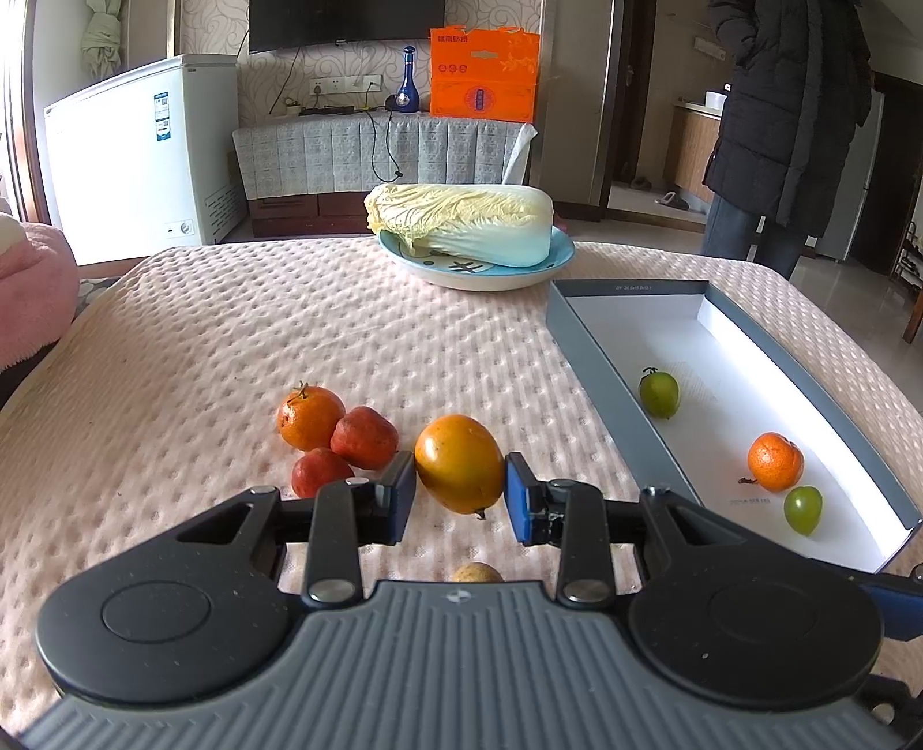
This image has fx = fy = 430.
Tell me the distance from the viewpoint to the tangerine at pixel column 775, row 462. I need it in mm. around 201 millimetres
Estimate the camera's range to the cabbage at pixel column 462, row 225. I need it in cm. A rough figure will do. around 40 centimetres
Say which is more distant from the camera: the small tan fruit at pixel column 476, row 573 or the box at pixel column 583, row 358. the box
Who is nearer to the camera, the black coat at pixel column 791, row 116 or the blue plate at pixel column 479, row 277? the blue plate
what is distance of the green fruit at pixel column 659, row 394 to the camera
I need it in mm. around 261 millimetres
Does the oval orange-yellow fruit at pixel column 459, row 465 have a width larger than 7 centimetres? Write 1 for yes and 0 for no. 0
